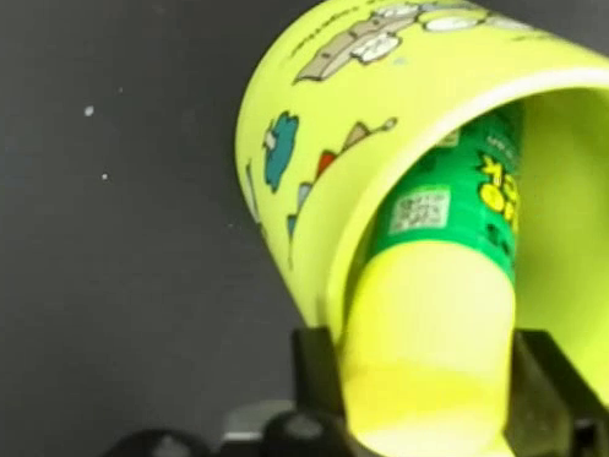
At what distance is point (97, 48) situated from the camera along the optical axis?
0.759 ft

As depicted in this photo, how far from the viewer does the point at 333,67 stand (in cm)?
20.1

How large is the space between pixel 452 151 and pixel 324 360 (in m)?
0.064

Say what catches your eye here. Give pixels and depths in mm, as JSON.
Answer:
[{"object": "glue", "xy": [444, 210], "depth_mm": 180}]

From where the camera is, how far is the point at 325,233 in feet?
0.558

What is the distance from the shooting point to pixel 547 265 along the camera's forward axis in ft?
0.739

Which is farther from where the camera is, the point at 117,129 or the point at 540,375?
the point at 117,129

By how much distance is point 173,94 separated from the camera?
0.242m

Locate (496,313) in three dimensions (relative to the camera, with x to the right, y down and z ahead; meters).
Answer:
(0.036, 0.016, 0.169)

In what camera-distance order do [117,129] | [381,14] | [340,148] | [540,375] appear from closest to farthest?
1. [540,375]
2. [340,148]
3. [381,14]
4. [117,129]

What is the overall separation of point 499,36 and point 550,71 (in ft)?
0.088

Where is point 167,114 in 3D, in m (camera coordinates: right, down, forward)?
(-0.037, -0.031, 0.244)

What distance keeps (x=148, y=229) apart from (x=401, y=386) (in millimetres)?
117

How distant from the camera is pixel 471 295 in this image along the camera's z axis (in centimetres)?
16.7

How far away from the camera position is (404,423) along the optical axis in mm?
162

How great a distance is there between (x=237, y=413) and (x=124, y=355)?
0.043m

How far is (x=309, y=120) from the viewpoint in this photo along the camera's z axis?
0.194 meters

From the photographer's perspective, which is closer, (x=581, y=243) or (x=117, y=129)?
(x=581, y=243)
